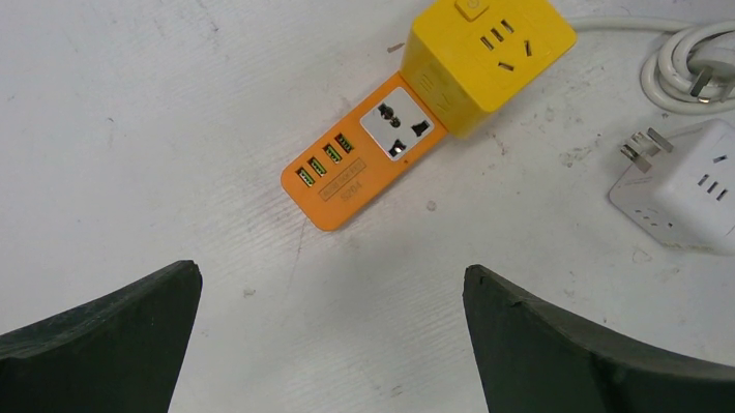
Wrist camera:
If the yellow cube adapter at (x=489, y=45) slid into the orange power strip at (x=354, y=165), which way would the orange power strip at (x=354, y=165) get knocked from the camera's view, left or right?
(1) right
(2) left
(2)
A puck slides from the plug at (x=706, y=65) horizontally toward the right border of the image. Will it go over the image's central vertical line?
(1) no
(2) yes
(1)
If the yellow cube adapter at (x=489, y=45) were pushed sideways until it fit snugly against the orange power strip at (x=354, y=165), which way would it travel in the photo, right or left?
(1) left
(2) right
(1)
